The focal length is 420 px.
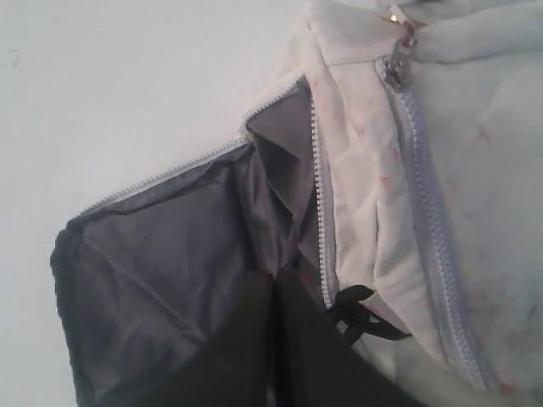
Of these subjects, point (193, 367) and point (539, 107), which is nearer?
point (193, 367)

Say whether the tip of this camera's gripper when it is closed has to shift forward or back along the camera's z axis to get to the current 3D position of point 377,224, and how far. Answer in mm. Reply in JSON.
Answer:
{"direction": "forward", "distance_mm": 78}

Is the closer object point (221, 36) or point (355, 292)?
point (355, 292)

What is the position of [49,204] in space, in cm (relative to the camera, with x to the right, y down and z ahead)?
(-17.9, 1.6, 34.1)

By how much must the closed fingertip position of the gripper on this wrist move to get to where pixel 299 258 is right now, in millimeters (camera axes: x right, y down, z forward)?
(18, 19, 166)

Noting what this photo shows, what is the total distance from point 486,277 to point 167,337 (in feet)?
0.70

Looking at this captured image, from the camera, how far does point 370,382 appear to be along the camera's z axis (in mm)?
67

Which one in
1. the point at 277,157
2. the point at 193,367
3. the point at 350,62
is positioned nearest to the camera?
the point at 193,367

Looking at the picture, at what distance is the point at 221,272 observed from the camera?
0.31 metres

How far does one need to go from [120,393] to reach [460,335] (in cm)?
23.0

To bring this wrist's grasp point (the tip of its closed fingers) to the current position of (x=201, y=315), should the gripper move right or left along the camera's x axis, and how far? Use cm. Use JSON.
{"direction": "left", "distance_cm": 5.2}

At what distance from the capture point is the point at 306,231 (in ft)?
0.86

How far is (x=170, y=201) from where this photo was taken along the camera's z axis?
317 millimetres

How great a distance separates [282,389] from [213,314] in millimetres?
219

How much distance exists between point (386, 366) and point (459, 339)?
9.1 cm

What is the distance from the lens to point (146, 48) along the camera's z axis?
0.36 m

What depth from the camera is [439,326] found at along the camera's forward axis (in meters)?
0.22

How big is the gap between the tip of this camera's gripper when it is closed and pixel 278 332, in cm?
2.1

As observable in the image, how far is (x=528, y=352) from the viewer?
0.776ft

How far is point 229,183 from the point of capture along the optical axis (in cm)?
32.1

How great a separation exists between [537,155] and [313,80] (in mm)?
133

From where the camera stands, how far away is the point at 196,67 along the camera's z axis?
0.36 m

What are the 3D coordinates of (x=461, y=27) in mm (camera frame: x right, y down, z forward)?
(93, -77, 206)

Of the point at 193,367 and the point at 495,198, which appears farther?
the point at 495,198

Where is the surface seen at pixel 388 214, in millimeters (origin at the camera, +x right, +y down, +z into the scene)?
(55, 14, 194)

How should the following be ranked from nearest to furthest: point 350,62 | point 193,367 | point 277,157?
1. point 193,367
2. point 350,62
3. point 277,157

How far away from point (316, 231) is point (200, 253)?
9.9 cm
